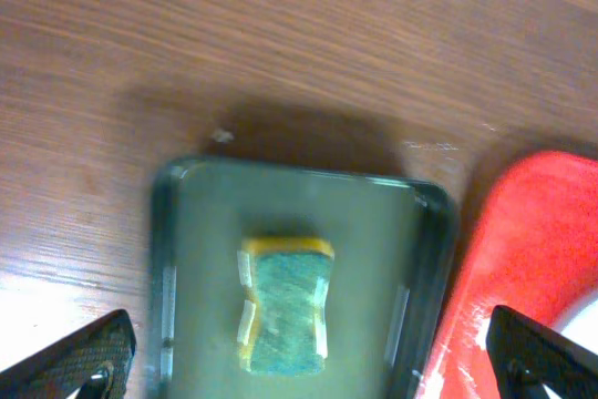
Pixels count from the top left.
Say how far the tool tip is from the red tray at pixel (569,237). 28.8 cm
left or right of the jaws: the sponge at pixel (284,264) left
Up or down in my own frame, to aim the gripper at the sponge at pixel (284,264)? down
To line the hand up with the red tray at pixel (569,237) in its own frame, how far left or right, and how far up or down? 21.0 cm right, 8.4 cm down
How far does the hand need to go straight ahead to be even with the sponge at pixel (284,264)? 12.8 cm
